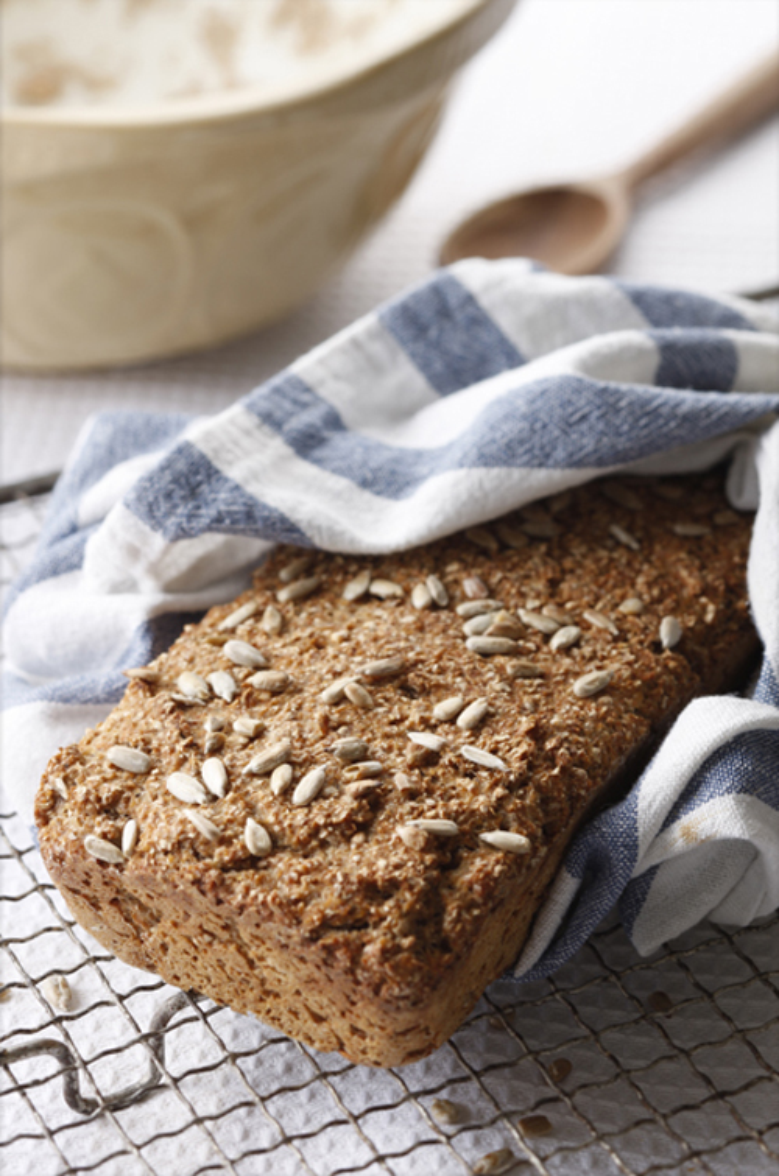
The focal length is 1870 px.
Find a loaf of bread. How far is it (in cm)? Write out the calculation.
Location: (391, 756)
Opposite edges: (105, 943), (747, 525)
Apparent size = sqrt((747 - 105)**2 + (943 - 525)**2) = 766 px
Real size ~ 18.5 cm
Depth = focal length * real size / apparent size = 1870 * 18.5 / 766 = 45.2 cm
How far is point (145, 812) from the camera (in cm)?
44.3
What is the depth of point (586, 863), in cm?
45.3
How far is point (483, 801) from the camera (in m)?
0.436
